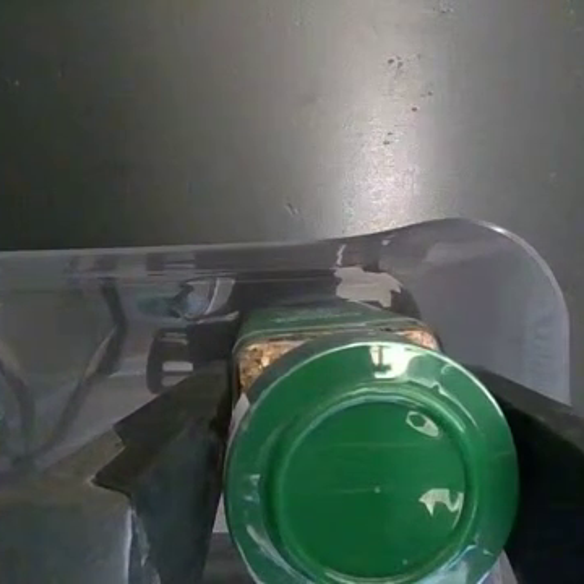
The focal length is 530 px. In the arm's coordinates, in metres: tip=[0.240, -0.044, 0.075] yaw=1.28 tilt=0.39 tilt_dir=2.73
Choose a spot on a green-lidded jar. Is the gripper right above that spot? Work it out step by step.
Green-lidded jar: at (372, 463)
Going straight down, the gripper lands at: (349, 386)
Offset right in the picture ≈ -0.002 m
Offset up in the picture ≈ -0.007 m
Picture right, in the arm's axes = (cos(yaw), sin(yaw)) = (cos(1.28), sin(1.28)) = (0.287, 0.958)
Picture up, in the arm's axes = (-sin(yaw), cos(yaw)) = (-0.958, 0.287)
Move = offset right × picture right + offset up × picture up = -0.002 × (0.287, 0.958) + (-0.007) × (-0.958, 0.287) = (0.006, -0.004) m
Target = tip + move = (0.240, -0.044) + (0.006, -0.004) = (0.246, -0.048) m
Length of the move = √(0.006² + (-0.004)²) = 0.007 m
Lined up (within 0.02 m)? 0.007 < 0.02, so yes
